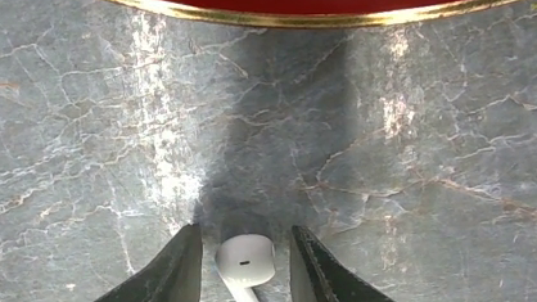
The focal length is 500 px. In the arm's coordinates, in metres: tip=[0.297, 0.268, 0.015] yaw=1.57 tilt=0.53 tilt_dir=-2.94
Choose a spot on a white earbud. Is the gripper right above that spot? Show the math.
White earbud: at (244, 258)
Going straight down, the gripper lands at: (245, 235)
Gap right in the picture: about 0.000 m
Gap up in the picture: about -0.006 m
Picture right, in the arm's axes = (cos(yaw), sin(yaw)) = (cos(1.57), sin(1.57)) = (0.001, 1.000)
Picture up, in the arm's axes = (-sin(yaw), cos(yaw)) = (-1.000, 0.001)
Move = gap right * picture right + gap up * picture up = 0.000 * (0.001, 1.000) + (-0.006) * (-1.000, 0.001) = (0.006, 0.000) m
Target = tip + move = (0.297, 0.268) + (0.006, 0.000) = (0.303, 0.268) m
Length of the move = sqrt(0.006^2 + 0.000^2) = 0.006 m
Lined up (within 0.02 m)? 0.006 < 0.02, so yes
